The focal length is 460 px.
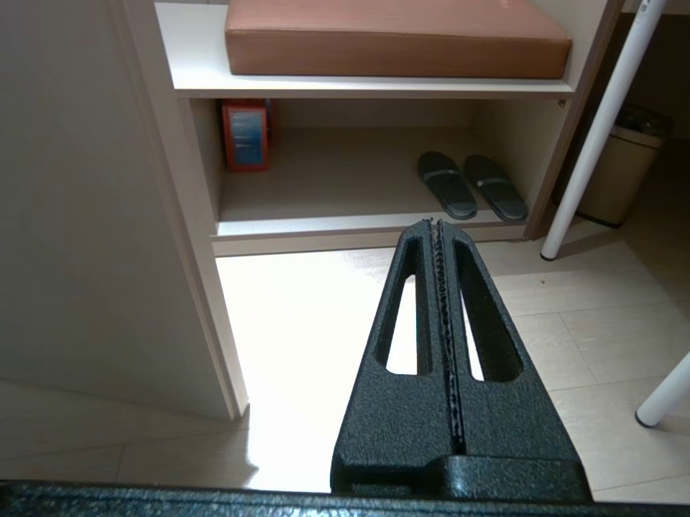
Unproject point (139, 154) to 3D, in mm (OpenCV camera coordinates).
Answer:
(-206, -105, 484)

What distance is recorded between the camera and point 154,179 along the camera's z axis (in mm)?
505

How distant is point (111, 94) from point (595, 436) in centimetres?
95.1

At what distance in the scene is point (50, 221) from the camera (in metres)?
0.58

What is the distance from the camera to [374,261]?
114.9 cm

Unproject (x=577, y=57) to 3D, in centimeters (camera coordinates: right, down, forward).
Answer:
(49.7, -43.0, 93.9)

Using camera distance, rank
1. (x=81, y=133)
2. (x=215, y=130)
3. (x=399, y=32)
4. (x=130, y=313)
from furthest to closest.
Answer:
(x=215, y=130), (x=399, y=32), (x=130, y=313), (x=81, y=133)

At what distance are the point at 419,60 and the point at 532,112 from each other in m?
0.38

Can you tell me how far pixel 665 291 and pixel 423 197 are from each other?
0.67 metres

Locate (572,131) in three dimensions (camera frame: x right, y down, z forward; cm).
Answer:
(53.0, -29.6, 102.8)

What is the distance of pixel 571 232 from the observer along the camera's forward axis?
126.4 cm

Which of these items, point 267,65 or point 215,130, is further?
point 215,130

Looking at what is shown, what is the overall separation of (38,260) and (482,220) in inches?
37.75

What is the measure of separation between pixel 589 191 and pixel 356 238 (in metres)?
0.70

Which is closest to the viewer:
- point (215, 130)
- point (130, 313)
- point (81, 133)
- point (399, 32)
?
point (81, 133)

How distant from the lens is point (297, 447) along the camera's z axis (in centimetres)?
84.1

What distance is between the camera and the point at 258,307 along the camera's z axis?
1052 millimetres

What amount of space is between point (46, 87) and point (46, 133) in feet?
0.18

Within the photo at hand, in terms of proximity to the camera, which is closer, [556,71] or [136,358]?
[136,358]

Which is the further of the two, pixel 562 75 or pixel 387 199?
pixel 387 199

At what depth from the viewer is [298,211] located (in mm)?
1216

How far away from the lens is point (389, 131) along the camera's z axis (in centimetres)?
146.4

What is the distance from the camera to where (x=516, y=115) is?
3.954ft
